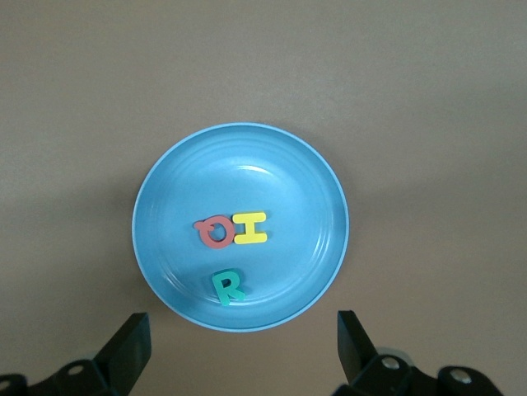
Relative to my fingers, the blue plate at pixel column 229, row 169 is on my left.
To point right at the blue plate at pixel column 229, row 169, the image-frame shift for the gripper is up.
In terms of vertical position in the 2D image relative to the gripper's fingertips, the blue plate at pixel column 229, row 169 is further up.
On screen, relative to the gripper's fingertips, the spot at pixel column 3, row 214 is higher.
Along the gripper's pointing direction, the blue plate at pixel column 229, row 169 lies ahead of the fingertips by 14.5cm.
